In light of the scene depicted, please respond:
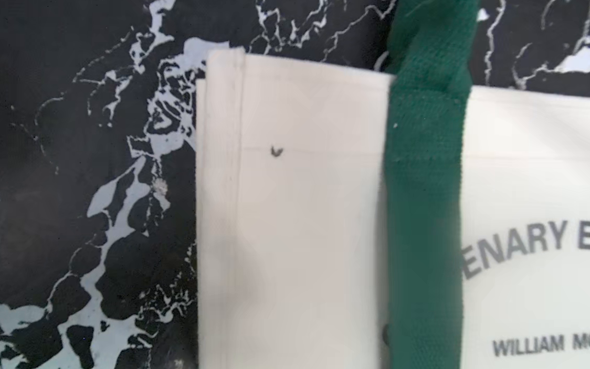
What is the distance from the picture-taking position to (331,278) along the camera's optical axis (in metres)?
0.142

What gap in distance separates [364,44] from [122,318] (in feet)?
0.479

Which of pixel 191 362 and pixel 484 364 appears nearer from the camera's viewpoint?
pixel 191 362

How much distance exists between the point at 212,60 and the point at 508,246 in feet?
0.486

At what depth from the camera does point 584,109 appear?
18.1cm

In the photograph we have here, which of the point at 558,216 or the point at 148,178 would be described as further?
the point at 558,216

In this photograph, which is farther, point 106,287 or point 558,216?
point 558,216

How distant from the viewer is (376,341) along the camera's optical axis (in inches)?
5.78

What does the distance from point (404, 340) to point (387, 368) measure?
16 mm

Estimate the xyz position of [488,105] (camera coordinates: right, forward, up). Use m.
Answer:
(0.080, 0.166, 0.030)

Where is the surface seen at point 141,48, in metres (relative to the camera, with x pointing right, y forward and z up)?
(-0.060, 0.136, 0.049)

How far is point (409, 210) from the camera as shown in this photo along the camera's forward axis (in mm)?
147

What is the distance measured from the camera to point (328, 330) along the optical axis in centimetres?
14.0

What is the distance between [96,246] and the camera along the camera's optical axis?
12.7 cm

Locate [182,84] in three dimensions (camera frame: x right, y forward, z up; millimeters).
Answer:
(-45, 140, 37)

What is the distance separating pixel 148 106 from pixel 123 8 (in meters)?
0.036

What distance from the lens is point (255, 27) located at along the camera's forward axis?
14.9 centimetres

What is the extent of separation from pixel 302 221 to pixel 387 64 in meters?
0.074

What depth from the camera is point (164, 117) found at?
13.7 cm

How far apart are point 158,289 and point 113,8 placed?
0.104 metres

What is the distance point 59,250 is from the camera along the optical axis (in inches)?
4.84
